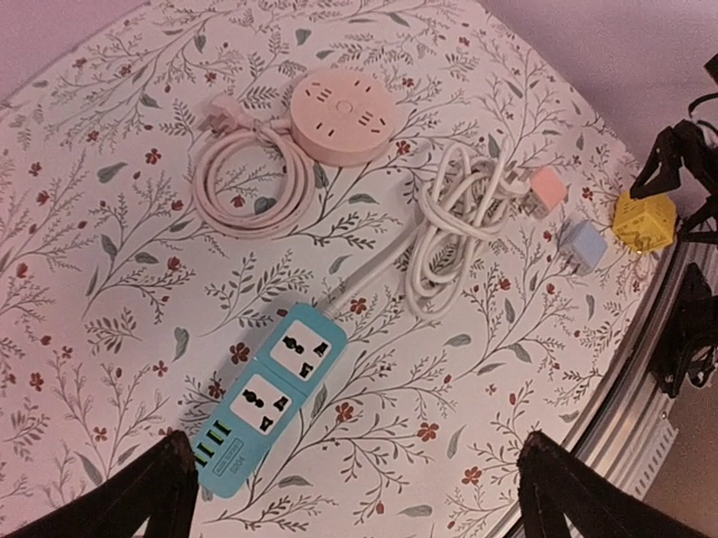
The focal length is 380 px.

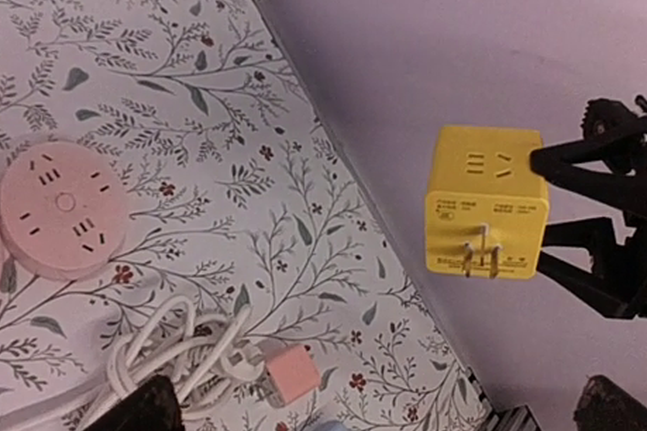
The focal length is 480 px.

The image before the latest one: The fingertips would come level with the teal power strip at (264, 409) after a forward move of 125 millimetres.
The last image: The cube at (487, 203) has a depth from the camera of 223 millimetres.
